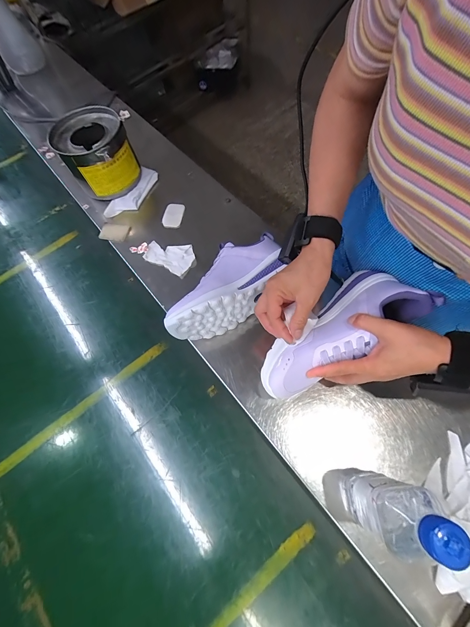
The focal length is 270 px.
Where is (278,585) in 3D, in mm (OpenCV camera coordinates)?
(57, 351, 347)

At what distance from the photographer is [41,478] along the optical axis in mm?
415

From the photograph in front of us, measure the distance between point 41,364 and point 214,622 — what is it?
46.0 centimetres

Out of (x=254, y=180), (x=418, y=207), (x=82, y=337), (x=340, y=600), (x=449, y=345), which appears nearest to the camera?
(x=418, y=207)

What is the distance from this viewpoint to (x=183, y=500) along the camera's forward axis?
387 millimetres

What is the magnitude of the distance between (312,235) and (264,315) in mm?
117

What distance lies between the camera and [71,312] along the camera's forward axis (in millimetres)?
514

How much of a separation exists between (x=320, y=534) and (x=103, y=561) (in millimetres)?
298

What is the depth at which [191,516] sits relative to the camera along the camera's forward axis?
37.9cm

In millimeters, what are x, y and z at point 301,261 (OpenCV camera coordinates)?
(82, -64, 329)

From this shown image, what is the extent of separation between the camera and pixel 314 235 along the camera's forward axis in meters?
0.322

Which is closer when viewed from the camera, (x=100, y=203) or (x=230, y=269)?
(x=230, y=269)

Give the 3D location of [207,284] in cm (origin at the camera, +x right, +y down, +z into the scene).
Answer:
(-4.1, -4.4, 40.2)

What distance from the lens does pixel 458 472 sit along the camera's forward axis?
35.5cm

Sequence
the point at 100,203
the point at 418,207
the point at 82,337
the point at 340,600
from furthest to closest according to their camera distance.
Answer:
the point at 100,203 → the point at 82,337 → the point at 340,600 → the point at 418,207

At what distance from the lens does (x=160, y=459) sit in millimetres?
410

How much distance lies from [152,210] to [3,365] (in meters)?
0.408

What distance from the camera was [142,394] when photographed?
17.78 inches

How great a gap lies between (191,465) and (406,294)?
0.384 meters

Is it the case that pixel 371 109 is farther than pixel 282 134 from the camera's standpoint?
No

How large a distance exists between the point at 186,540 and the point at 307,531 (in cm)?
16.7

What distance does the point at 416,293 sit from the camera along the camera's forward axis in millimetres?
334

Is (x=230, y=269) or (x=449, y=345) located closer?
(x=449, y=345)
